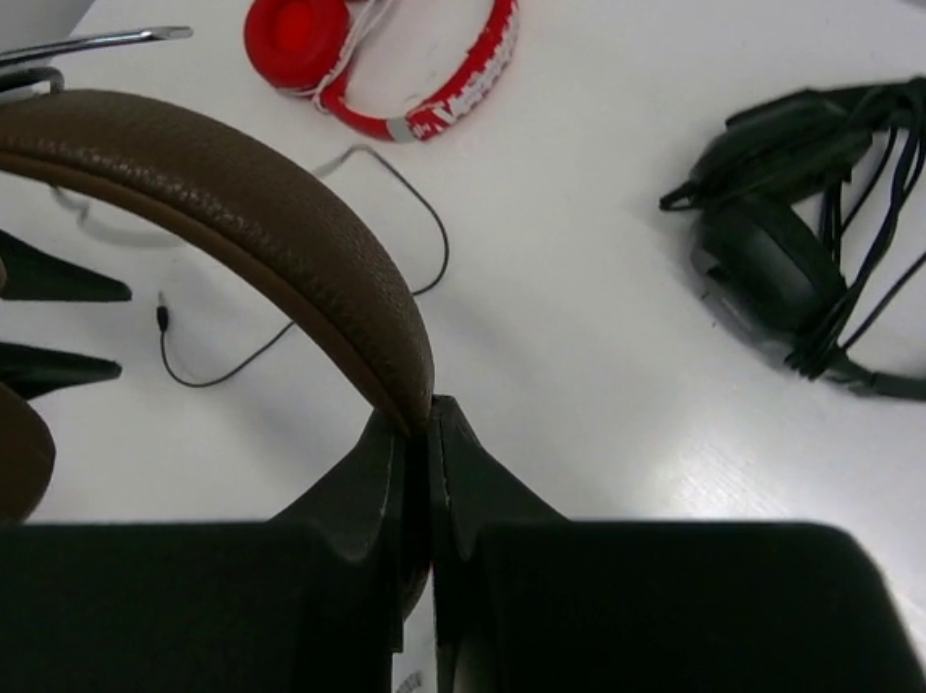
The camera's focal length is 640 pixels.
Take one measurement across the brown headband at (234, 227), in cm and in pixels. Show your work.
True span: about 8.0 cm
Edges: (22, 101), (429, 344)
Span in pixels = sqrt((429 - 22)^2 + (344 - 101)^2) = 474 px
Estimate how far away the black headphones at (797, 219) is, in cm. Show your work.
True span: about 15.2 cm
Edges: (797, 92), (797, 370)
Span in pixels = 370 - 92 = 278 px
Depth = focal length * true span / span in pixels = 640 * 15.2 / 278 = 35.0 cm
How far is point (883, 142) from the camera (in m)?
0.369
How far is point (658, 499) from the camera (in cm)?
37.7
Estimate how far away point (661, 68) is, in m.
0.424
